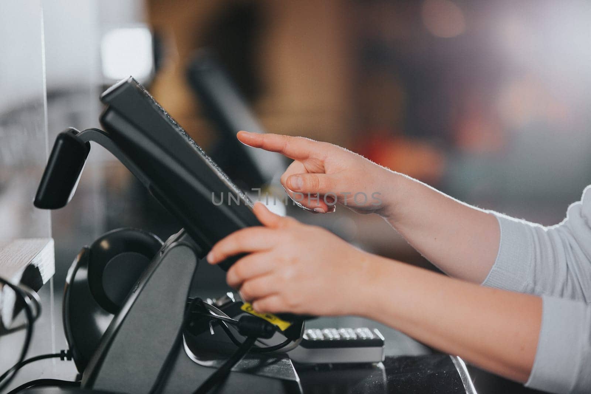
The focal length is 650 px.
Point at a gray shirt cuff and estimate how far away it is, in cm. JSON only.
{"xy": [512, 256], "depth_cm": 82.2}
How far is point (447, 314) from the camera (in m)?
0.552
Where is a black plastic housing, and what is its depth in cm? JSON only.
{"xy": [62, 171], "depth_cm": 58.6}
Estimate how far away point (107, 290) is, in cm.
68.7
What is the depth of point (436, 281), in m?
0.562
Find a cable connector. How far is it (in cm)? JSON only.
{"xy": [255, 327], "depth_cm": 61.2}
